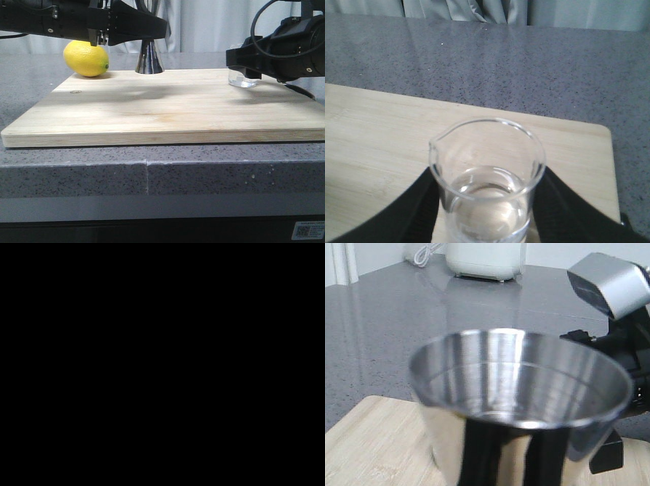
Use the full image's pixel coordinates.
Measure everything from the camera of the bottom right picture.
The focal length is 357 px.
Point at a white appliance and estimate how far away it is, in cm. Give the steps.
Position in the image: (486, 257)
Edges: (445, 262), (522, 262)
Apparent size = 522 − 445 = 77 px
Real size ≈ 20.0 cm
Depth = focal length × real size / apparent size = 357 × 20.0 / 77 = 92.7 cm
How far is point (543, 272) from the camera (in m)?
1.14
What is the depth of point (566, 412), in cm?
9.2
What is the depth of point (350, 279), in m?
0.81
